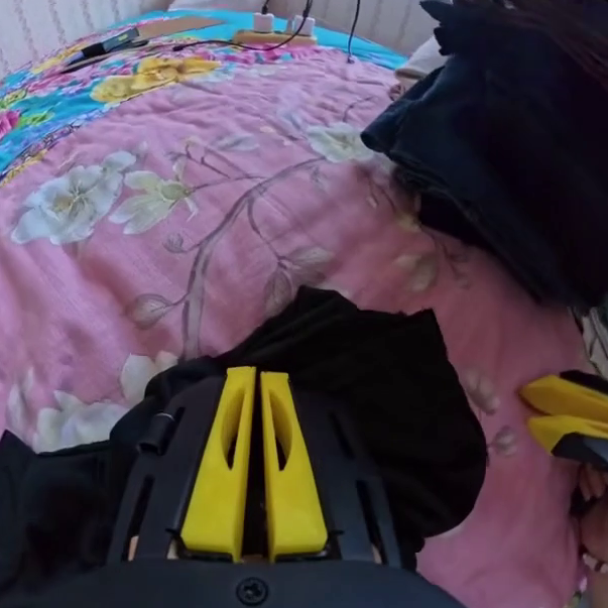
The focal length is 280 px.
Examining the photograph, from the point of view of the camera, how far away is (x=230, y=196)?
25.6 centimetres

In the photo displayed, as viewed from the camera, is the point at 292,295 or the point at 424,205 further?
the point at 424,205

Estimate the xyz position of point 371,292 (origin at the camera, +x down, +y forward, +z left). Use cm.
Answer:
(-1.1, 24.8, -5.9)

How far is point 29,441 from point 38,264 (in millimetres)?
157

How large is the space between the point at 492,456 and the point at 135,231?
366 mm

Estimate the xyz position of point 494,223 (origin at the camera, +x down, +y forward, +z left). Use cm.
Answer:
(-9.2, 26.1, -19.7)

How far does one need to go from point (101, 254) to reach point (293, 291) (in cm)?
16.8

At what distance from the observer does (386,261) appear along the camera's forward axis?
26.9 centimetres

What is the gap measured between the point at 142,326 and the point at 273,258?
0.12 metres

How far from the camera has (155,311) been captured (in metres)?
0.20

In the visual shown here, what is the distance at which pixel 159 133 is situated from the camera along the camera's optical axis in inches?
11.87

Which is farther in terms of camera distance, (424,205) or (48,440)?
(424,205)

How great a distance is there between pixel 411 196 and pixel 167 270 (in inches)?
11.17

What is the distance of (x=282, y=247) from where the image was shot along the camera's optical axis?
0.788 ft

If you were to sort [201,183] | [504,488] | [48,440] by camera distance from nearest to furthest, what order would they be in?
[48,440] → [504,488] → [201,183]

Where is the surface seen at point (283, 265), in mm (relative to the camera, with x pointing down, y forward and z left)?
(-32, 234, 16)

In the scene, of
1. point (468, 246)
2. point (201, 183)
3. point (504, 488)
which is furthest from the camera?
point (468, 246)

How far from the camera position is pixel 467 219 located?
28.9 centimetres

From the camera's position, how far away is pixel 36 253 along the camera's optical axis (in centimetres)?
19.1

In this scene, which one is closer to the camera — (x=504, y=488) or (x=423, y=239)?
(x=504, y=488)

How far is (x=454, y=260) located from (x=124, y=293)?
32.1cm

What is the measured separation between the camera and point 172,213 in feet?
0.77

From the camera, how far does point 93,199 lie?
23.3cm
